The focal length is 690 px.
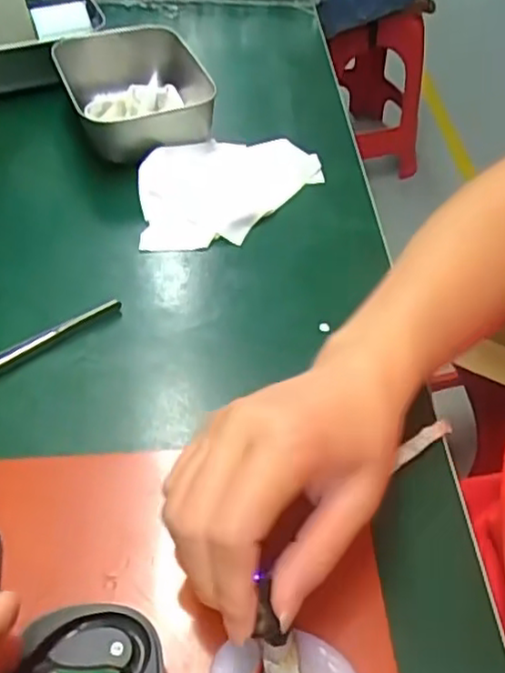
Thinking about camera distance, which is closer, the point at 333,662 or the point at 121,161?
the point at 333,662

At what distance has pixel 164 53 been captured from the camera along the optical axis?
544 mm

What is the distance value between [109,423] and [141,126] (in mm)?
219

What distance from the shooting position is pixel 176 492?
0.271 m

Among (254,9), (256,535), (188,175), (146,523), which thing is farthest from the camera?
(254,9)

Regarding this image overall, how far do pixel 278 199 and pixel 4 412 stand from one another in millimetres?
250

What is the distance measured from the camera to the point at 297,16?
690 mm

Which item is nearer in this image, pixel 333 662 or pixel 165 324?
pixel 333 662

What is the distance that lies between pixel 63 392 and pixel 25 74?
28.6 cm

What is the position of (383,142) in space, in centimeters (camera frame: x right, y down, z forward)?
(32.7, -48.2, 172.3)

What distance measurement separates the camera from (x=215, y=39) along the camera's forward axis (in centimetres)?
66.7

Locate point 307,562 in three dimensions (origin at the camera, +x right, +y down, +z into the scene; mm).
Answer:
(21, 87, 259)

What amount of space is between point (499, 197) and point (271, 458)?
0.768ft

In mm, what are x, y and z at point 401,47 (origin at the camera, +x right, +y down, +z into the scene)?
(341, -658, 1585)

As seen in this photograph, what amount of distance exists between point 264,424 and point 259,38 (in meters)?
0.526

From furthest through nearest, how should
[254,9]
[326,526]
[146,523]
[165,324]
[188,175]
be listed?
[254,9], [188,175], [165,324], [146,523], [326,526]

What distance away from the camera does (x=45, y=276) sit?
1.476 ft

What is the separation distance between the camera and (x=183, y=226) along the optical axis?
466 millimetres

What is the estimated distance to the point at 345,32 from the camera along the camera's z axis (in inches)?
57.86

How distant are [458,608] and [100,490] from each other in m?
0.175

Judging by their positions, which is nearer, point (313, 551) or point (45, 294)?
point (313, 551)

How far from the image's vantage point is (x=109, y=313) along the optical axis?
41.6 centimetres

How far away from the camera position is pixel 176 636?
284 millimetres
